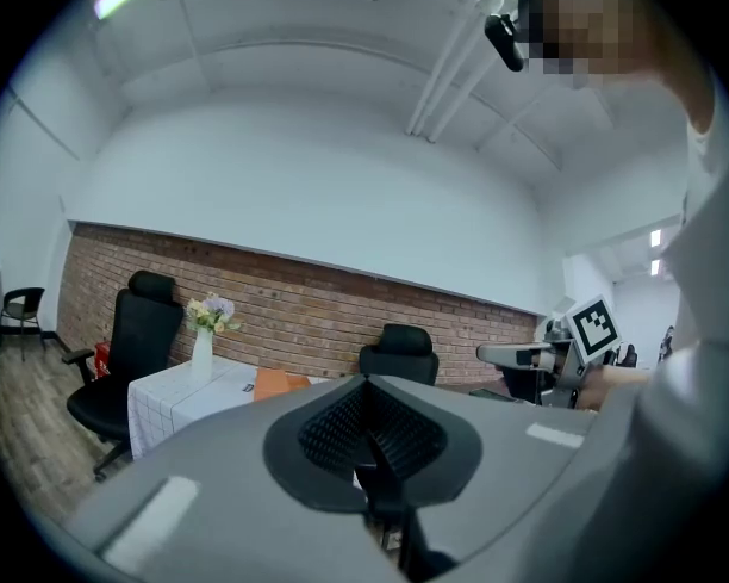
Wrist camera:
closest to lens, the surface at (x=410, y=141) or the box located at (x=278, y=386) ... box located at (x=278, y=386)
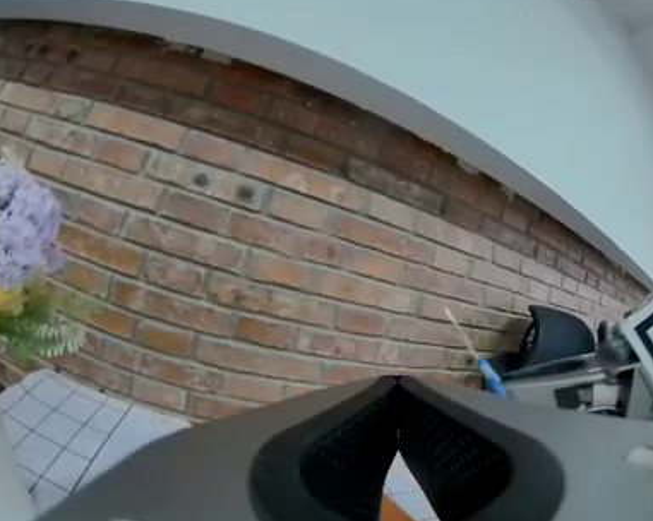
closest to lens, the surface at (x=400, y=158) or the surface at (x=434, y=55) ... surface at (x=434, y=55)
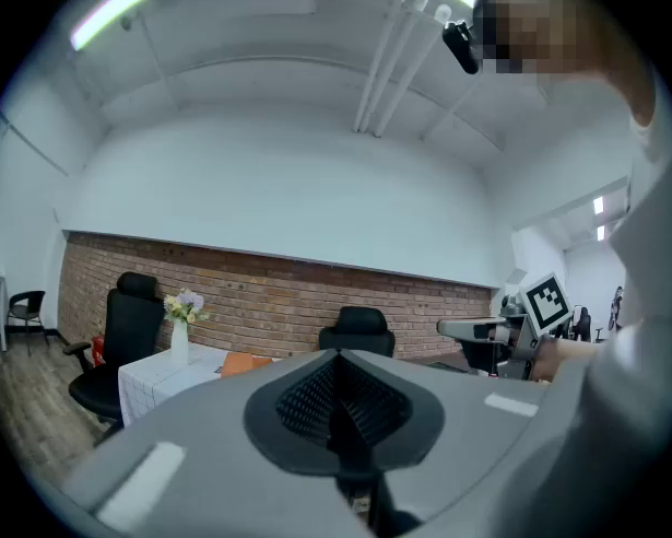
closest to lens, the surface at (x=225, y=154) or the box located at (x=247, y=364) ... box located at (x=247, y=364)
